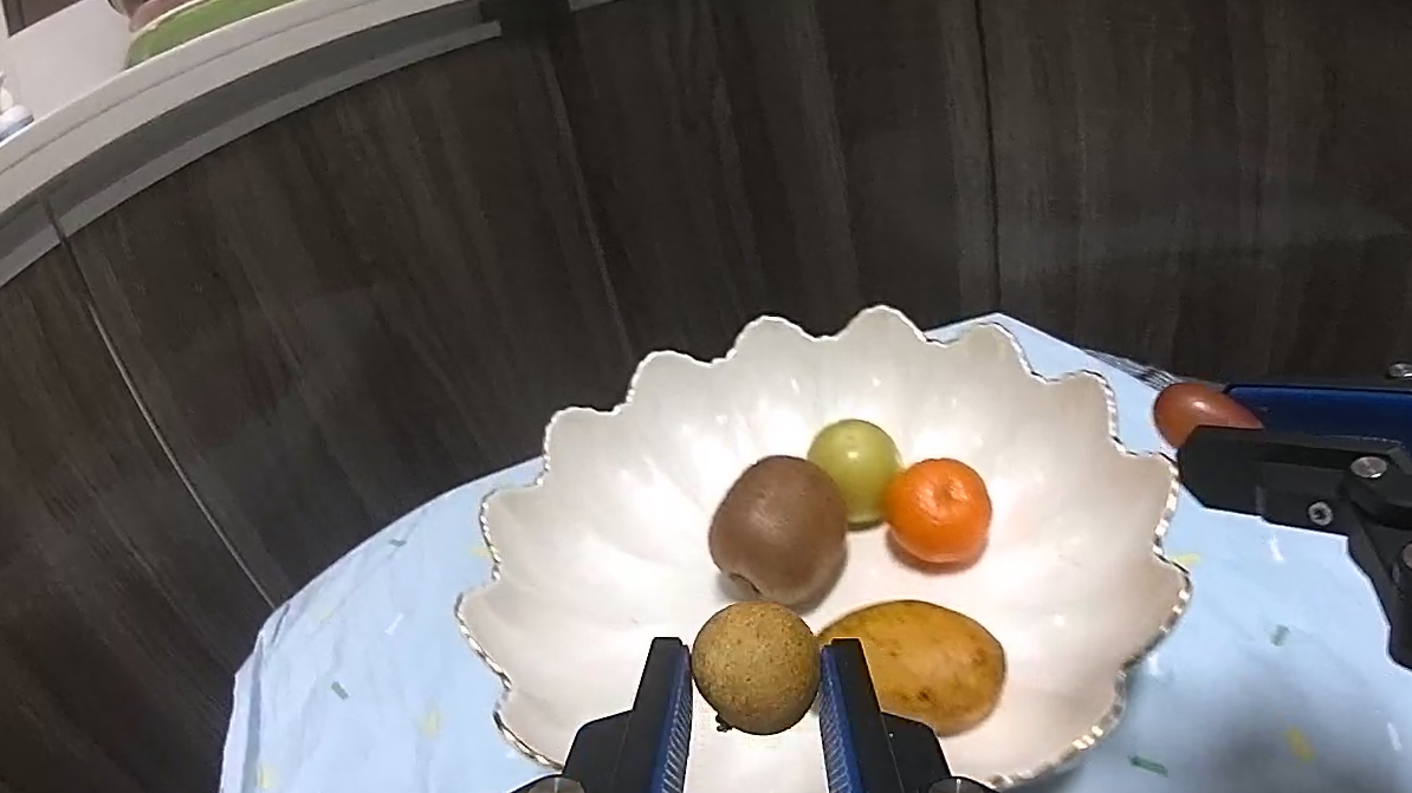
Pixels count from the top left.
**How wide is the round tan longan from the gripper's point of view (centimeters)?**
2.1 cm

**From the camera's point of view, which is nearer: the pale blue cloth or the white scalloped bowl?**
the pale blue cloth

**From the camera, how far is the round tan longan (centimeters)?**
11.4 cm

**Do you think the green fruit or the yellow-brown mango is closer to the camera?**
the yellow-brown mango

